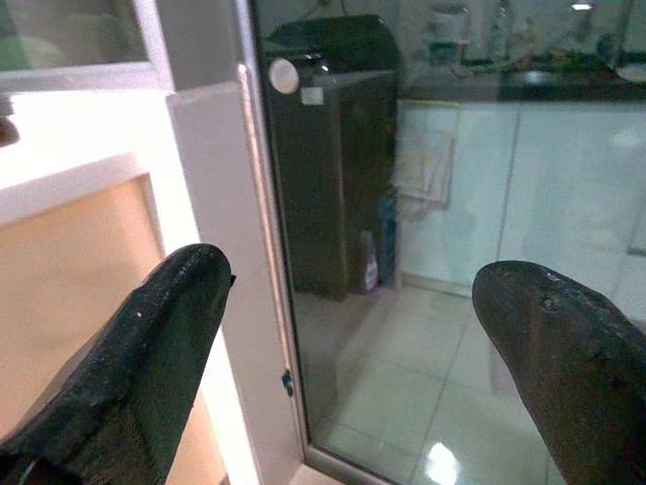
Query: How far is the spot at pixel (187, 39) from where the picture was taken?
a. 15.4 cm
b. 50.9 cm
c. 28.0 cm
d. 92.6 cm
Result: b
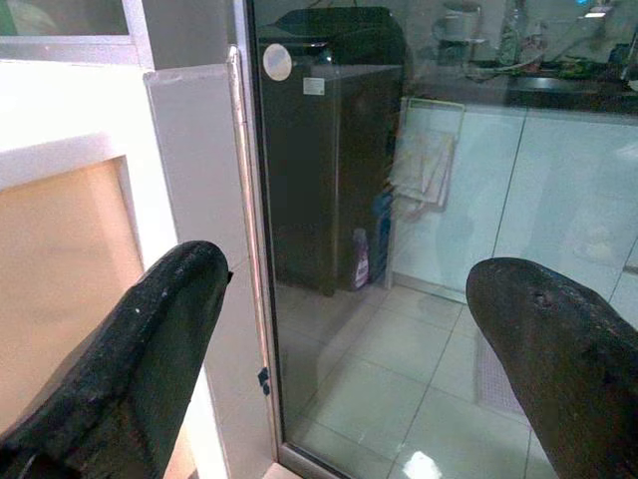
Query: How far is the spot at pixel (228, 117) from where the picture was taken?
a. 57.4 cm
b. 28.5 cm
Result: a
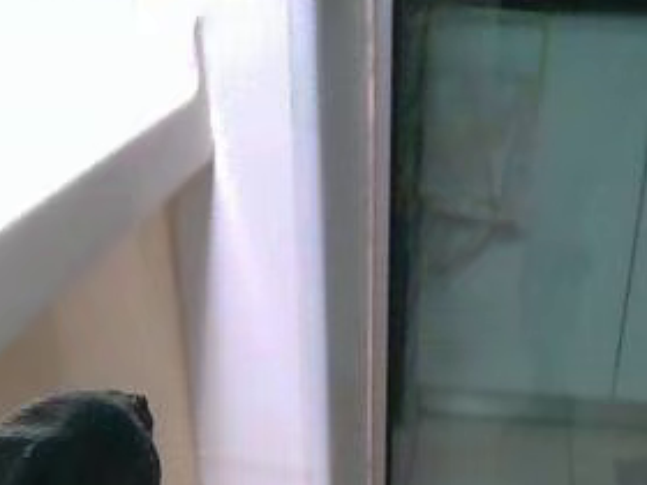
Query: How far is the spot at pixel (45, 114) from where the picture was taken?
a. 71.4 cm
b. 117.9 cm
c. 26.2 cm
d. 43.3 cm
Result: d
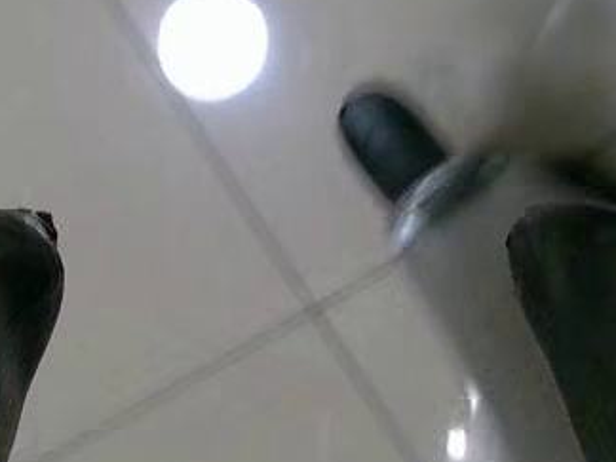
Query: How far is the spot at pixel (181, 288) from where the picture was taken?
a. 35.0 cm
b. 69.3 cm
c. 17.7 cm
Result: b
